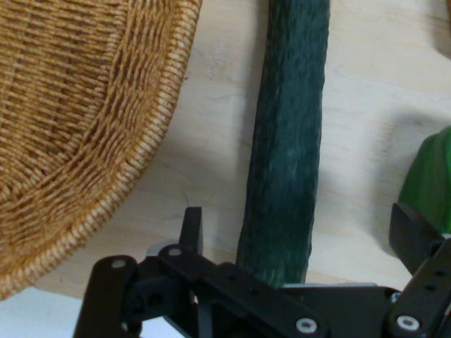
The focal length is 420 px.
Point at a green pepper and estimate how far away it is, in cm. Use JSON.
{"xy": [430, 184], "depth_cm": 22.2}
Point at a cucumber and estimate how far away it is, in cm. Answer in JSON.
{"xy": [285, 162], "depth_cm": 22.0}
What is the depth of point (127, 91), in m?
0.239
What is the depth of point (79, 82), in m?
0.243
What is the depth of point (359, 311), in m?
0.105
